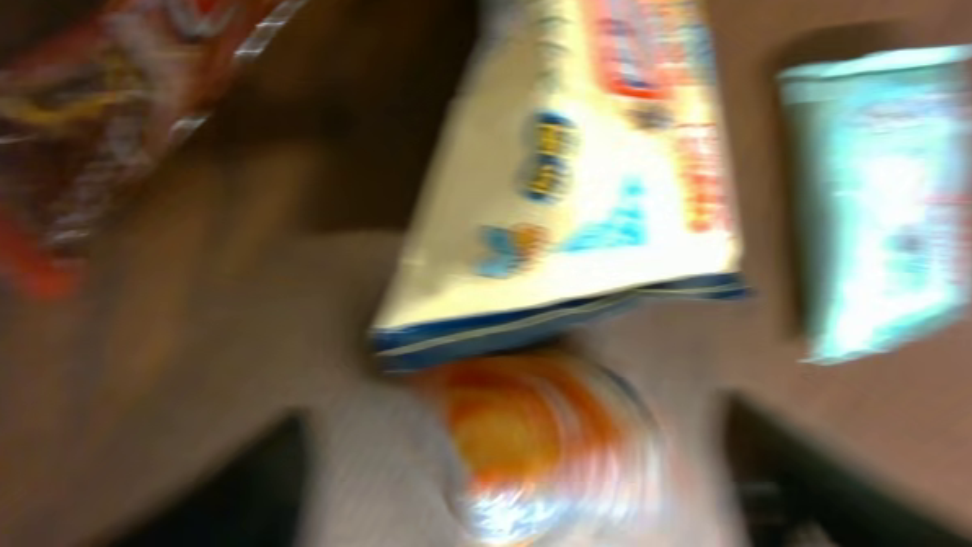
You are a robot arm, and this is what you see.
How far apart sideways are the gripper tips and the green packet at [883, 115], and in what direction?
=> right: 154 millimeters
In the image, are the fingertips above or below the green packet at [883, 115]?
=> below
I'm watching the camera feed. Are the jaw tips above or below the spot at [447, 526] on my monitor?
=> above
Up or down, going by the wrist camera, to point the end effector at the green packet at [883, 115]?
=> up
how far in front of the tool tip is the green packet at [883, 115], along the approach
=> approximately 147 millimeters
